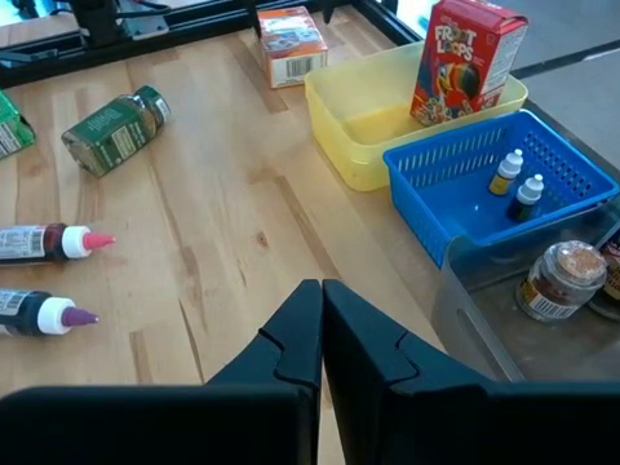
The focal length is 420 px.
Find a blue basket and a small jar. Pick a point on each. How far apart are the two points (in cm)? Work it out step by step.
Blue basket: pixel (441, 167), depth ≈ 39.1 cm
Small jar: pixel (562, 283), depth ≈ 28.1 cm
Offset in the image plane ≈ 10.4 cm
Depth offset = 39.1 - 28.1 = 11.0 cm
Distance = √(offset in the image plane² + depth offset²) = √(10.4² + 11.0²) = 15.1 cm
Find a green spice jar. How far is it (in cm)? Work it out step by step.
Location: (119, 128)
Opposite edges: (76, 159), (163, 99)
Size in the image = √((163 - 76)² + (159 - 99)²) = 106 px
Actual size ≈ 11.1 cm
Distance = focal length × actual size / size in the image = 420 × 11.1 / 106 = 44.0 cm
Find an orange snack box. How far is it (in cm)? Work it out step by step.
Location: (295, 49)
Opposite edges: (263, 50), (325, 42)
Size in the image = √((325 - 263)² + (50 - 42)²) = 63 px
Actual size ≈ 7.2 cm
Distance = focal length × actual size / size in the image = 420 × 7.2 / 63 = 48.0 cm
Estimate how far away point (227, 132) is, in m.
0.47
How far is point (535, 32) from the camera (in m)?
2.16
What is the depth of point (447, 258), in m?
0.26
